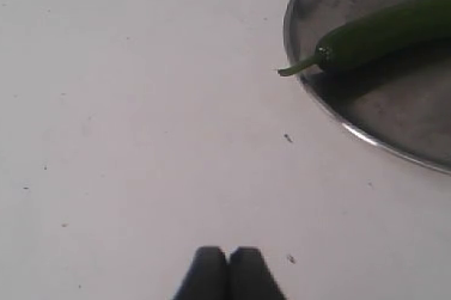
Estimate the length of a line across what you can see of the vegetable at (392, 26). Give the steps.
Real span ~ 2.6 cm
Edge pixels: (388, 8), (398, 51)
Span in pixels = sqrt((398 - 388)**2 + (51 - 8)**2) = 44 px
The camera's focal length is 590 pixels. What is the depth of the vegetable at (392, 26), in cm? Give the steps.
Depth = focal length * real span / span in pixels = 590 * 2.6 / 44 = 34.9 cm
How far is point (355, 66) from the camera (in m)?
0.342
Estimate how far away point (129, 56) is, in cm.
39.1
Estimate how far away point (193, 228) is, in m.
0.284
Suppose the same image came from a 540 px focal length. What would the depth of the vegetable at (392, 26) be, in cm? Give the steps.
Depth = focal length * real span / span in pixels = 540 * 2.6 / 44 = 31.9 cm
